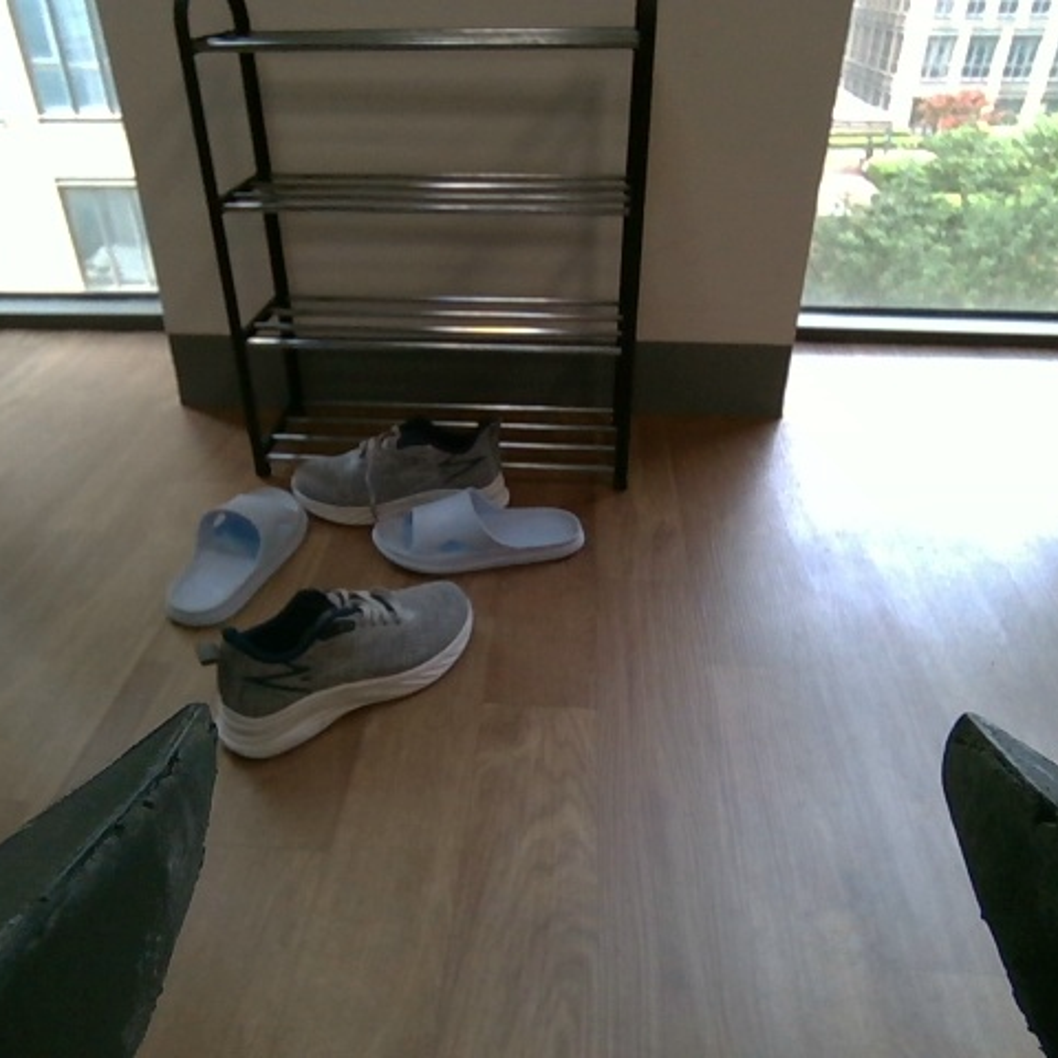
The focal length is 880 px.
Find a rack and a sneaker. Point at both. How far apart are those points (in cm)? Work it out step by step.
Rack: at (549, 435), depth ≈ 130.0 cm
Sneaker: at (340, 651), depth ≈ 79.2 cm
Gap across the image ≈ 33.1 cm
Depth gap = 130.0 - 79.2 = 50.8 cm
Distance = sqrt(gap across the image^2 + depth gap^2) = sqrt(33.1^2 + 50.8^2) = 60.6 cm
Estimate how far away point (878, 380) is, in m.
1.48
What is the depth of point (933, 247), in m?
1.60
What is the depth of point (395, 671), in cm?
81.4
